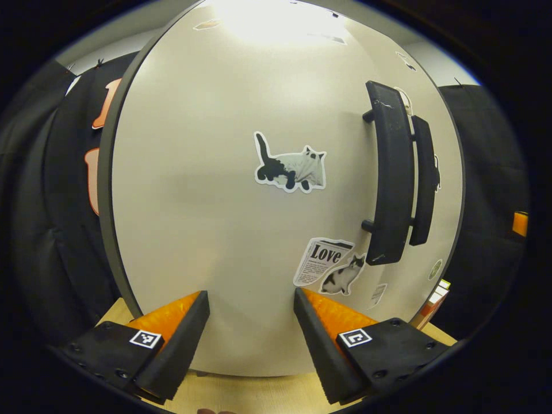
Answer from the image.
What is the distance between the camera and the white newspaper-shaped sticker near (322, 261)?
A: 28.2 centimetres
B: 14.9 centimetres
Answer: B
What is the distance between the camera and the black bar handle near (391, 172)?
A: 9.9 centimetres
B: 4.9 centimetres
Answer: A
What is the distance between the camera and the spot at pixel (209, 336)?
A: 14.1 centimetres
B: 6.5 centimetres
Answer: A
What is the distance between the camera and the spot at pixel (358, 175)?
A: 8.7 centimetres
B: 37.8 centimetres
C: 14.2 centimetres
D: 23.1 centimetres
Answer: C
What is the distance between the camera and the spot at pixel (202, 203)?
A: 7.3 centimetres
B: 12.3 centimetres
Answer: B
